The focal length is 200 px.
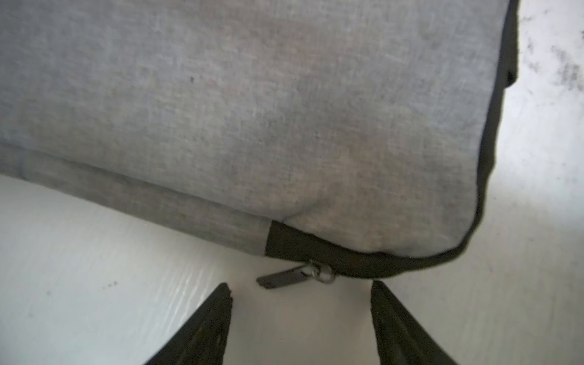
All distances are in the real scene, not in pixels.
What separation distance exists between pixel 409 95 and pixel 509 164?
0.090m

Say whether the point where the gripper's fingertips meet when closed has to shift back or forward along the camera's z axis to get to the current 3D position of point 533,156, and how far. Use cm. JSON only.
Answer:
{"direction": "forward", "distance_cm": 2.4}

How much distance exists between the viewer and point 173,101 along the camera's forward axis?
0.257ft

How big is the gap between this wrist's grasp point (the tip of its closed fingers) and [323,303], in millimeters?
22

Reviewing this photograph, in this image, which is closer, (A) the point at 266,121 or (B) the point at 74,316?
(A) the point at 266,121

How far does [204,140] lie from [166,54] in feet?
0.119

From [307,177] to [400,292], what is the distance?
3.22 inches

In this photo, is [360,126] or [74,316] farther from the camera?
[74,316]

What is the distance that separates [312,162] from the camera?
0.081 m

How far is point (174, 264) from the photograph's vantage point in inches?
4.33

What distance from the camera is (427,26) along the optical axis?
83 mm

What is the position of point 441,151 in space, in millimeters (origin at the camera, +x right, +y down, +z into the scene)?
(59, -11, 81)

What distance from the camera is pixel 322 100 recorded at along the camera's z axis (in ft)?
0.266

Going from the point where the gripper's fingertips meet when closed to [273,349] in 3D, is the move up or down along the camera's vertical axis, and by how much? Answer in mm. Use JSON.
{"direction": "down", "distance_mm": 29}

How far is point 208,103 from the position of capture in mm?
78

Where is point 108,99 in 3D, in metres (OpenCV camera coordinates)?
(-0.070, -0.029, 0.078)

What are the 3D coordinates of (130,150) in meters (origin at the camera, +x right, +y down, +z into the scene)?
(-0.061, -0.011, 0.077)

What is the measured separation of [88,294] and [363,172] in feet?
0.487

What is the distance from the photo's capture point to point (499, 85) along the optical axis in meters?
0.085

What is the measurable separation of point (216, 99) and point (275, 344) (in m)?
0.112

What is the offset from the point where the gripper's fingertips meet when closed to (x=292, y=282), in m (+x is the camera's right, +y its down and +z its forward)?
(-0.001, -0.003, 0.008)

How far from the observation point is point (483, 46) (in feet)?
0.274

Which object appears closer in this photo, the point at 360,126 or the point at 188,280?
the point at 360,126

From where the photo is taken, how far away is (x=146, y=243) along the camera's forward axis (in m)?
0.111

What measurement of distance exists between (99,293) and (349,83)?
15.5 centimetres
